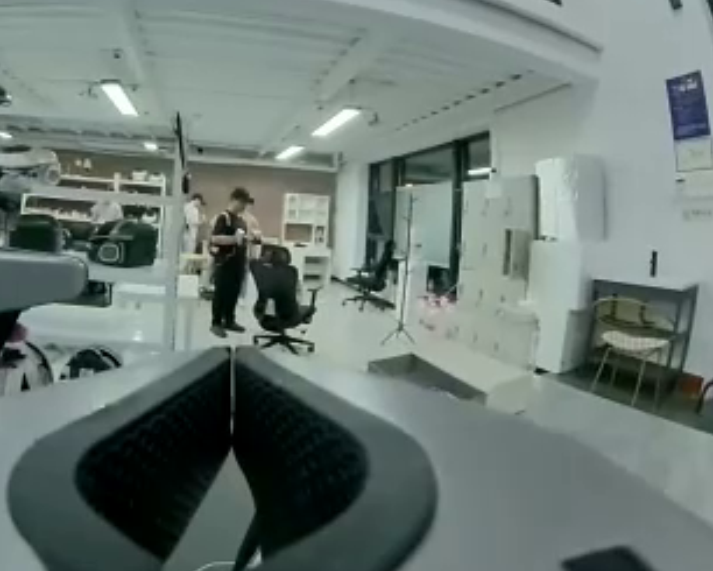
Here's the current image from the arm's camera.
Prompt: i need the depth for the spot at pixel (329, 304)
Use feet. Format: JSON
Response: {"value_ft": 19.0}

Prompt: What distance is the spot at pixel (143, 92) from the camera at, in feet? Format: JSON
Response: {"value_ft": 9.6}

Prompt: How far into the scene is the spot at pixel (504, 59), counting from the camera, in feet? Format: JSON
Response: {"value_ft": 7.7}

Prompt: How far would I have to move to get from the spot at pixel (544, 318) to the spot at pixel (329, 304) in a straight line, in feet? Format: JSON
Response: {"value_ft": 11.3}

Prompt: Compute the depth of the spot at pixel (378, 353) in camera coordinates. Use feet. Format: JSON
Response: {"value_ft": 12.6}

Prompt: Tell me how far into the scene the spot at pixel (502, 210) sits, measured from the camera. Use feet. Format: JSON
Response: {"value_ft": 10.8}

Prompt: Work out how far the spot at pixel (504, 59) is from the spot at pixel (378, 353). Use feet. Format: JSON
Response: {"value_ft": 9.4}

